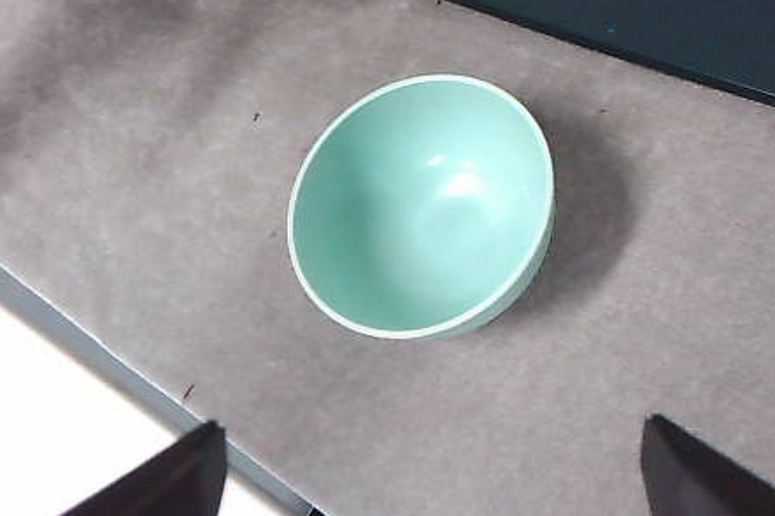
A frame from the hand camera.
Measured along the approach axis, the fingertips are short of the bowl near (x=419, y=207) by 26.9 centimeters.
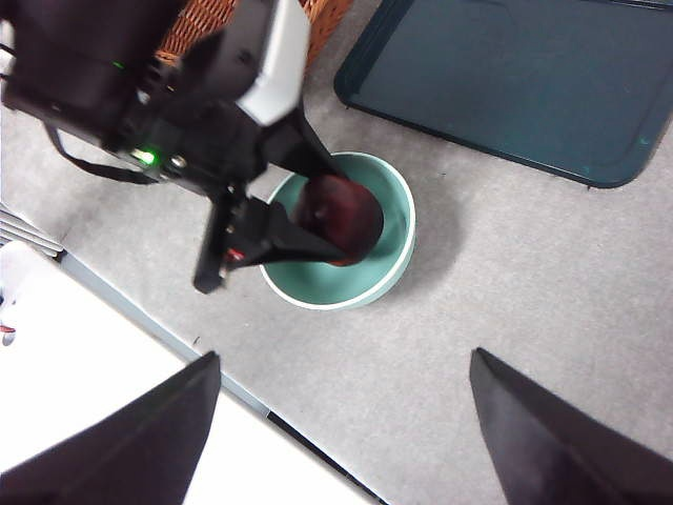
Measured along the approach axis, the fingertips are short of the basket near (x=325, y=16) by 38.6 centimeters.
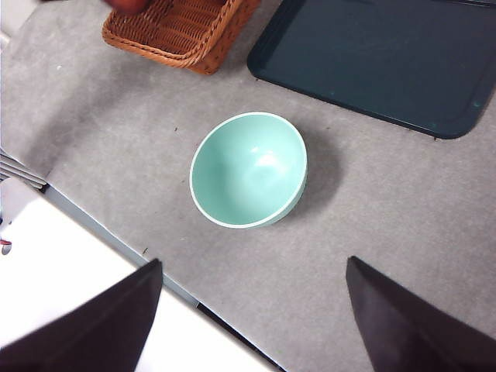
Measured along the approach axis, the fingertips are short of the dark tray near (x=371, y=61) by 30.2 centimeters.
